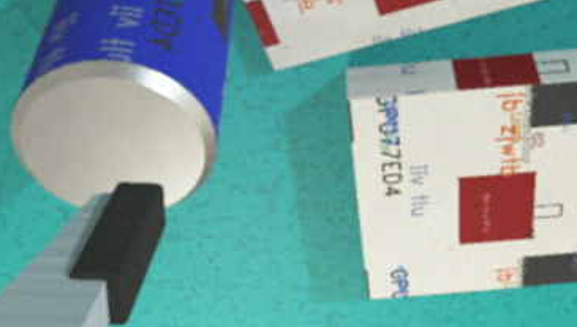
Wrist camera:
What's nearer the camera in this picture, the can seen at (128, 68) or the point at (8, 51)? Return JSON.
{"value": "can seen at (128, 68)"}
Using depth, how far is the point at (536, 185) from the can seen at (128, 68) (centimeters)? Return JSON.
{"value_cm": 23.6}
The point at (489, 67) — depth (centimeters)? Return JSON.
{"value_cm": 45.0}
What distance separates the point at (309, 172) from the camera (centimeters)? Return JSON.
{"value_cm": 50.9}
Say how far the point at (8, 51) is from the point at (236, 214). I need it in centimeters. Return JSON.
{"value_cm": 14.8}
